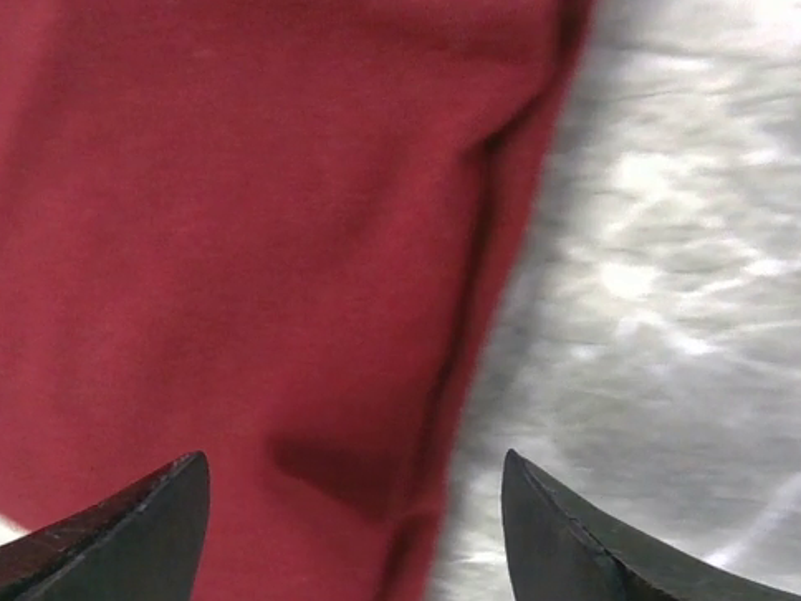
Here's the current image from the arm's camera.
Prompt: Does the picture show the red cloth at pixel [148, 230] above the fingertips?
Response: yes

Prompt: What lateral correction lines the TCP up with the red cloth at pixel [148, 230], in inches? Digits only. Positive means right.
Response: -2.1

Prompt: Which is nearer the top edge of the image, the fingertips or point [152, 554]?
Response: the fingertips

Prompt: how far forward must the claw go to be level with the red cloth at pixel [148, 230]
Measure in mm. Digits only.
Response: 56

